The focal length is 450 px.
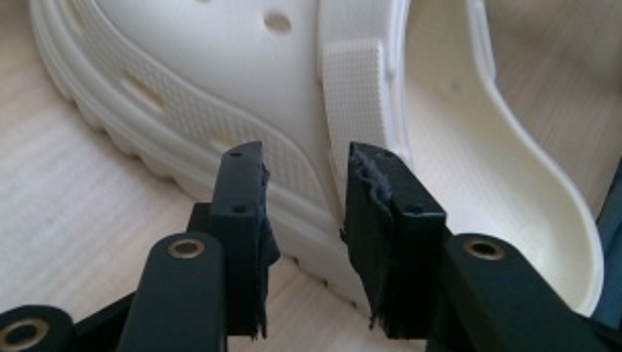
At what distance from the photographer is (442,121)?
191mm

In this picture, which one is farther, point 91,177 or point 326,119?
point 91,177

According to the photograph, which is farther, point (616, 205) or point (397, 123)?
point (616, 205)

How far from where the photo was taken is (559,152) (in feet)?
0.955

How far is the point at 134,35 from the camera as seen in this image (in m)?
0.121

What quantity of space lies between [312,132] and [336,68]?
0.023m

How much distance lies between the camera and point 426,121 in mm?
191

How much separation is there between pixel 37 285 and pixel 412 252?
12.6 cm

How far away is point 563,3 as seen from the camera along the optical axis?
0.362 metres

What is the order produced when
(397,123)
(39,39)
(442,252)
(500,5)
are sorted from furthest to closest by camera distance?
(500,5), (39,39), (397,123), (442,252)

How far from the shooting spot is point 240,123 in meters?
0.137

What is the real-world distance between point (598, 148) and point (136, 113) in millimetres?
297

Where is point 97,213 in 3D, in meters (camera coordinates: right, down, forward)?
(-0.078, 0.014, 0.155)

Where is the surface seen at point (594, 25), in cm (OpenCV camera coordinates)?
(21.9, -11.7, 37.0)

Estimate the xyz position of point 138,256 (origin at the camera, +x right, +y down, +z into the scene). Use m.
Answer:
(-0.063, 0.030, 0.156)

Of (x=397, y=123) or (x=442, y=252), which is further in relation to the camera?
(x=397, y=123)

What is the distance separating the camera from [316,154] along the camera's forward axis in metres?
0.128

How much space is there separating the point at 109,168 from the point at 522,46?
0.920ft

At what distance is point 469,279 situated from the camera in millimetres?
67

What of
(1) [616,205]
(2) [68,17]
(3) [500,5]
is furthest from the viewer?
(3) [500,5]

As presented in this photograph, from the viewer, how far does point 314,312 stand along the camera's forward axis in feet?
0.591

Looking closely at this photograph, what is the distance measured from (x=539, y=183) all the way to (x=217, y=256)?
0.160m

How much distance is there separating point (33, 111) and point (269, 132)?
0.314 feet
